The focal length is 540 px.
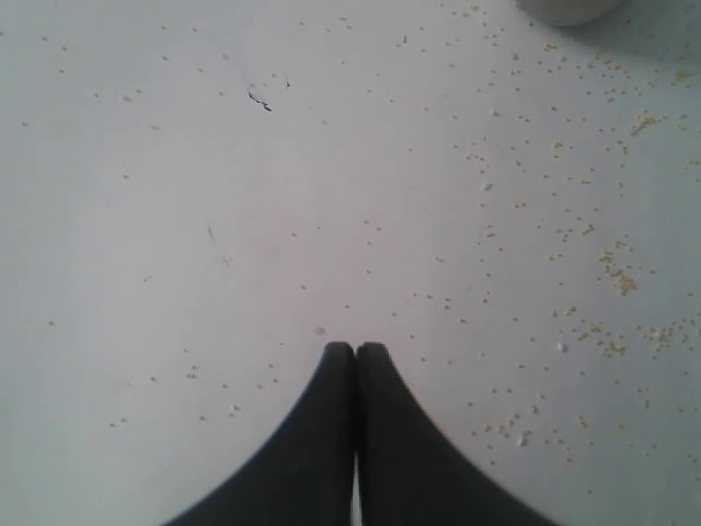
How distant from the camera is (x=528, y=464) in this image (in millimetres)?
259

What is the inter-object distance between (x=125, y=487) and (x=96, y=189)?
5.37 inches

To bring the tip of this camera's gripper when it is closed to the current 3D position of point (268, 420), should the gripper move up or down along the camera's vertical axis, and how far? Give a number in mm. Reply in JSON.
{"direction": "down", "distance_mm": 52}

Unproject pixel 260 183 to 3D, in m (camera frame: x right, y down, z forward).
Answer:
(-0.044, -0.027, 0.267)

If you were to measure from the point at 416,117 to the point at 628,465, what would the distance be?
0.655 feet

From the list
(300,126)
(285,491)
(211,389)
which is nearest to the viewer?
(285,491)

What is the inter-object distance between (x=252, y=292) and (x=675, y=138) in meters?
0.237

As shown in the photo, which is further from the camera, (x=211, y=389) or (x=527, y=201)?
(x=527, y=201)

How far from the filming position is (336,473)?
0.070 meters

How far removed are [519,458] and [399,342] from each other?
0.079 metres

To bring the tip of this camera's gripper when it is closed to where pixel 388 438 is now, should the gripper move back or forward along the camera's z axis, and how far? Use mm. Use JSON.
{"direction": "back", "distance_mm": 41}

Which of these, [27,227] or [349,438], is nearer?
[349,438]

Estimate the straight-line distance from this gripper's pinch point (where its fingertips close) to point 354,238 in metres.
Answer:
0.151

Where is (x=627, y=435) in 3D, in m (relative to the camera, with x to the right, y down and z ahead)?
(0.135, 0.096, 0.265)

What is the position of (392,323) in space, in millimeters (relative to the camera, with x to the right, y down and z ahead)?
(21, 42, 263)

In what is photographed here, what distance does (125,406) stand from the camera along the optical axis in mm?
246

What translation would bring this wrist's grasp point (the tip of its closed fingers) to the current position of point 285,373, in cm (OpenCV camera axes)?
(-3.2, 3.2, 13.5)

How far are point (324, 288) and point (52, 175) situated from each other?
5.51 inches

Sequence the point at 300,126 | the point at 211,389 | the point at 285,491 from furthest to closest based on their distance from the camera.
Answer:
the point at 300,126 → the point at 211,389 → the point at 285,491

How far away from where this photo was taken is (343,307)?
26.2cm

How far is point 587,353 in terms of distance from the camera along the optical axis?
0.885ft

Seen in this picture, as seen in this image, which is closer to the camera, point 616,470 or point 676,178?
point 616,470

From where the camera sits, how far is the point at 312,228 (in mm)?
266

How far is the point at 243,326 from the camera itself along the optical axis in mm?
256

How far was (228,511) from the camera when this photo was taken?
6.1 centimetres

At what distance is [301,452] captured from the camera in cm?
7.5

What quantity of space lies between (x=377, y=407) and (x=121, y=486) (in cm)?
20.3
